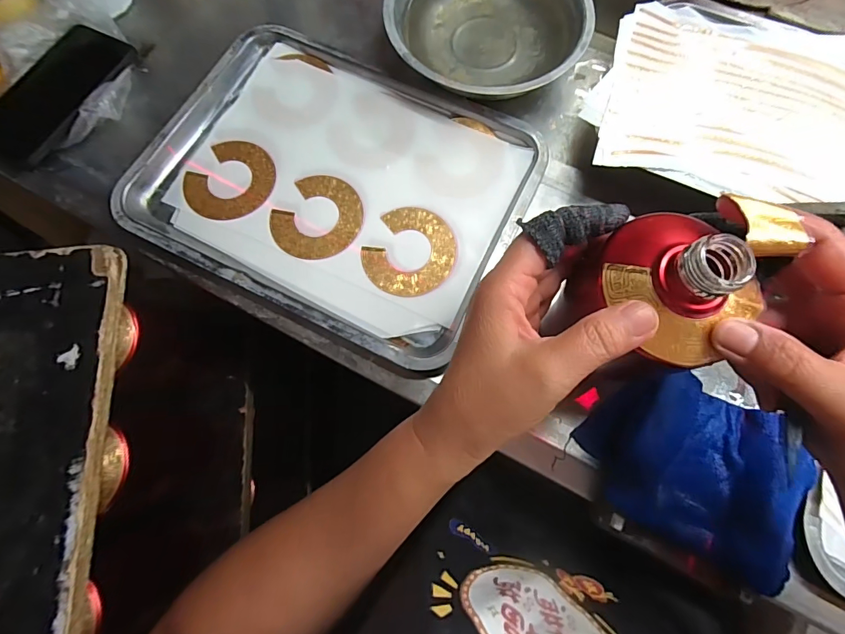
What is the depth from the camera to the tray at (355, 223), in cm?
40.4
